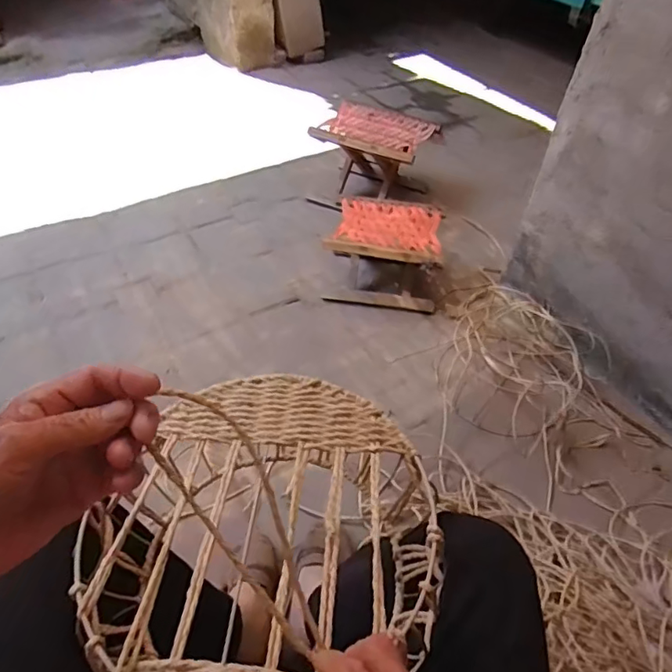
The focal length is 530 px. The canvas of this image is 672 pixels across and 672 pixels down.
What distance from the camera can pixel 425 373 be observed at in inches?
47.79

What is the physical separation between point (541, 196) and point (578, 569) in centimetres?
78.2

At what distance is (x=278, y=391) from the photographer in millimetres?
519

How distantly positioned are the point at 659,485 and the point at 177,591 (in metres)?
0.945

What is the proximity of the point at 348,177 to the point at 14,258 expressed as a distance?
0.981m

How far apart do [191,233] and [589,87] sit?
1.035m

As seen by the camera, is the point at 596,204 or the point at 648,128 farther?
the point at 596,204

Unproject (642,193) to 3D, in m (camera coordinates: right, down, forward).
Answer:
(0.585, -0.271, 1.016)

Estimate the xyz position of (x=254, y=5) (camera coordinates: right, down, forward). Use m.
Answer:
(-0.348, -1.418, 2.288)

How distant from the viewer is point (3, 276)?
1.327m

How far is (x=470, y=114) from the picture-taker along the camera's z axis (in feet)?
7.884

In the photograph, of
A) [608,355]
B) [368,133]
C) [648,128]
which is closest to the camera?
[648,128]

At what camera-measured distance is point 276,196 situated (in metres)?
1.686

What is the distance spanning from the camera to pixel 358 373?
3.923 feet

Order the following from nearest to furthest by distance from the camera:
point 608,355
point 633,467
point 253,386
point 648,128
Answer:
1. point 253,386
2. point 648,128
3. point 633,467
4. point 608,355

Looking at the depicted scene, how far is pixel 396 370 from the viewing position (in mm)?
1218

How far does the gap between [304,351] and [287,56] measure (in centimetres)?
186.9

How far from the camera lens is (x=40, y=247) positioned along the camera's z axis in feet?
4.630

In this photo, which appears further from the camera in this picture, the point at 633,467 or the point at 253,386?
the point at 633,467

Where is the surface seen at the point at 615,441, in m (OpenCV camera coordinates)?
(0.577, 0.218, 1.101)

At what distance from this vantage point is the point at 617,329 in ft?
3.864

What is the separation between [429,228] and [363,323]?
0.289 meters

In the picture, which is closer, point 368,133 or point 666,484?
point 666,484
